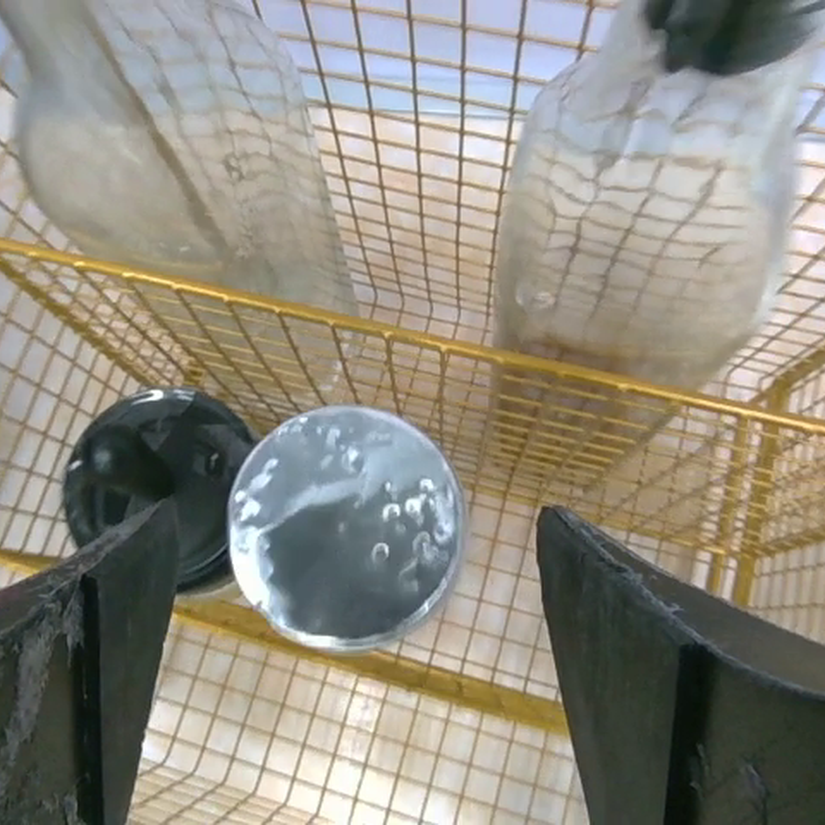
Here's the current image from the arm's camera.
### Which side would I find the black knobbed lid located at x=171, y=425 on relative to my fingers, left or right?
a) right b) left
b

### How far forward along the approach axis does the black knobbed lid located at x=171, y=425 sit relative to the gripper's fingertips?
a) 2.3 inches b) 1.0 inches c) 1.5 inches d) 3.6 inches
a

